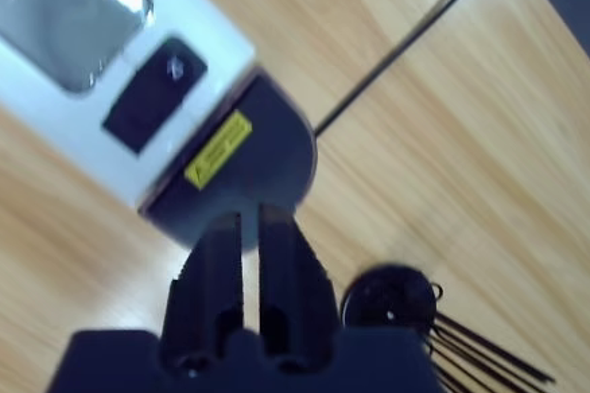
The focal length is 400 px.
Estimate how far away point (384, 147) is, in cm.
41.4
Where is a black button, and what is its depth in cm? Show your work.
Location: (165, 81)
Edges: (117, 136), (191, 49)
Apparent span = sqrt((191 - 117)^2 + (136 - 49)^2) = 114 px
Physical span ≈ 4.7 cm
Distance from the camera = focal length * physical span / apparent span = 400 * 4.7 / 114 = 16.5 cm
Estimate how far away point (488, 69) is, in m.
0.416
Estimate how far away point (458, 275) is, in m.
0.456
